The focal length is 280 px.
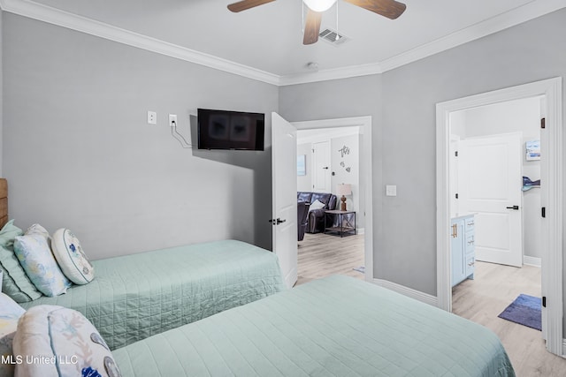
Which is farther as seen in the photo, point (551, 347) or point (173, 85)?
point (173, 85)

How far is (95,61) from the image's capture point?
2.40 metres

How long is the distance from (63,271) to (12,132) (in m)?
1.19

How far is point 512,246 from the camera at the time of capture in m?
4.09

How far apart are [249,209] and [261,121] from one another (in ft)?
3.47

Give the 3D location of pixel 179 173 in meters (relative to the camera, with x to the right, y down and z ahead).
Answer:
(-1.05, -0.15, 2.88)

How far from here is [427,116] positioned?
9.30ft

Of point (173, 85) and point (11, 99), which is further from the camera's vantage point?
point (173, 85)

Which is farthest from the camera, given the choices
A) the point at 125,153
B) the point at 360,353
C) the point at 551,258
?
the point at 125,153

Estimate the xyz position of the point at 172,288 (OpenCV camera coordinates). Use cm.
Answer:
(-73, 66, 186)

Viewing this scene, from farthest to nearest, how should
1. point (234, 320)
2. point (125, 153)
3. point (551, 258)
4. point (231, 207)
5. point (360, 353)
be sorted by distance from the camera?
point (231, 207) → point (125, 153) → point (551, 258) → point (234, 320) → point (360, 353)

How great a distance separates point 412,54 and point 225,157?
7.31 feet

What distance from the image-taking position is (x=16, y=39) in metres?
2.10

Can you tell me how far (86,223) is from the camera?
7.79 ft

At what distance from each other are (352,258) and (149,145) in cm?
344

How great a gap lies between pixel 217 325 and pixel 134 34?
8.44 ft

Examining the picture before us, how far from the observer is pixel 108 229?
2477 millimetres

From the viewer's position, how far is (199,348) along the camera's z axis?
1.15 metres

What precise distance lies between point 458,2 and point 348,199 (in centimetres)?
507

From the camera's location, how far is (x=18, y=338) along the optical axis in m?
0.72

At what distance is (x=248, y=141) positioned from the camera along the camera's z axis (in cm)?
320

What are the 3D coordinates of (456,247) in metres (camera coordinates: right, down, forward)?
(2.00, 0.68, 3.28)

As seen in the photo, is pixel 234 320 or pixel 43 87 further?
pixel 43 87
